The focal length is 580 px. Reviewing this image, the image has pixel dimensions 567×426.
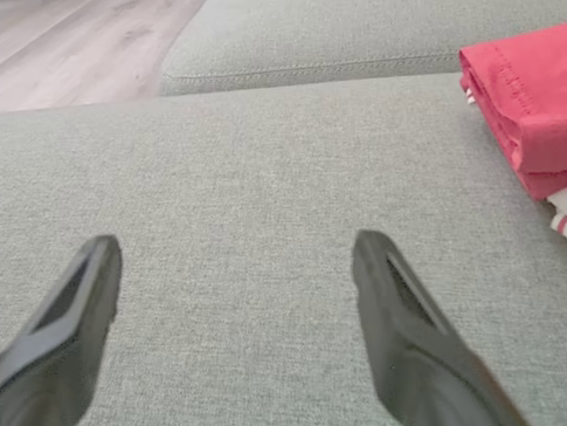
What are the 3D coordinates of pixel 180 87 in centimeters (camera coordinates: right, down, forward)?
(-11.8, -14.4, 64.9)

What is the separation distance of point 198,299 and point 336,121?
7.06 inches

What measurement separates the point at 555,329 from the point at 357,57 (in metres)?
0.443

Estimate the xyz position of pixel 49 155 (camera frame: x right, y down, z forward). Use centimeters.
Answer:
(-16.3, -4.0, 38.6)

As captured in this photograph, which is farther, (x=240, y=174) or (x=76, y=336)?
(x=240, y=174)

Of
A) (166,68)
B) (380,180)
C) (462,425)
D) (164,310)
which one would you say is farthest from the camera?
(166,68)

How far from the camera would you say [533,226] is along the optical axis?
0.270 meters

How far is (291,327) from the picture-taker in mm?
234

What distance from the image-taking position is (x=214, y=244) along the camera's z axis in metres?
0.279

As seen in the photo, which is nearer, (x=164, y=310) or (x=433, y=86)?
(x=164, y=310)

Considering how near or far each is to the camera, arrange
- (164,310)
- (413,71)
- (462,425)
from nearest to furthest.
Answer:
1. (462,425)
2. (164,310)
3. (413,71)

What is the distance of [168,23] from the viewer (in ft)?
6.993

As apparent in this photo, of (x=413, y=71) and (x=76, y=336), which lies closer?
(x=76, y=336)

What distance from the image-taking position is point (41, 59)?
1.946 meters

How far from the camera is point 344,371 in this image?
0.216 m

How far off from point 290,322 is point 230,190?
105 millimetres

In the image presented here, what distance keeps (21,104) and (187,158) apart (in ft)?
4.815

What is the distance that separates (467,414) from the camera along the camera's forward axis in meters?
0.077

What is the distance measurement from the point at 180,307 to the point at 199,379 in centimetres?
3.9

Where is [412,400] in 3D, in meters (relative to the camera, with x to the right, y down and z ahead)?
(0.019, 0.027, 0.087)

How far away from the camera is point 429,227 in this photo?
0.274m

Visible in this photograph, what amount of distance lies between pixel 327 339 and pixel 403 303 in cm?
13.5

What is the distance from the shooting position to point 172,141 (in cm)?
38.1
